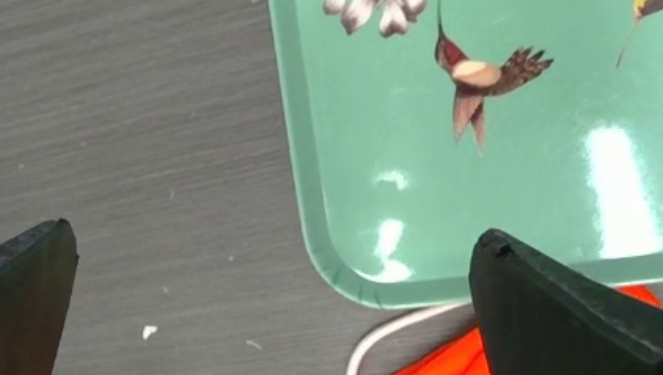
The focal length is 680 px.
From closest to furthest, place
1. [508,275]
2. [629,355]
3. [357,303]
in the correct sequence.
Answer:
[629,355] < [508,275] < [357,303]

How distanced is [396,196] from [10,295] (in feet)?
0.907

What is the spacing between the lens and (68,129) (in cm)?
40.8

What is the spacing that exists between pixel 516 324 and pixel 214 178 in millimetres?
288

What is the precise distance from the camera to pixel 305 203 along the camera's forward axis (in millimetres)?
370

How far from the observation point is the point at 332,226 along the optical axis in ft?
1.242

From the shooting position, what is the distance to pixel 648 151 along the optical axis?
1.151ft

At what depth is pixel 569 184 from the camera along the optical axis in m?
0.358

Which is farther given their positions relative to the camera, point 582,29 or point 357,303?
point 357,303

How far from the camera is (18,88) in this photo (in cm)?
41.4

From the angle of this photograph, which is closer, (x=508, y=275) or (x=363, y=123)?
(x=508, y=275)

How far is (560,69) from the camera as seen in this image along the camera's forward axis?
0.357 m

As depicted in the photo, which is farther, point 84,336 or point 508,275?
point 84,336

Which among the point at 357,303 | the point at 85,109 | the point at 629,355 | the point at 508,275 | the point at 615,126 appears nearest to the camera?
the point at 629,355

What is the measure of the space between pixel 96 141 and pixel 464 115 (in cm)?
21.7

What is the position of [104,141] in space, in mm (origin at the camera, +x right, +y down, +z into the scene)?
(-138, -28, 404)

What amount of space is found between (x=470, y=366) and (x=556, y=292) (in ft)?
0.847

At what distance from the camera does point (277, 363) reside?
38.8 centimetres

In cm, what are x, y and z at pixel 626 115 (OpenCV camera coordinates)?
(14.8, -3.7, 35.2)

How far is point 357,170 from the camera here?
0.376m

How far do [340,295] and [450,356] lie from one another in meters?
0.067

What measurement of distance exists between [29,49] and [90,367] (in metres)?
0.202

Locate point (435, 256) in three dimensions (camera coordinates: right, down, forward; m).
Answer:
(0.055, 0.036, 0.369)
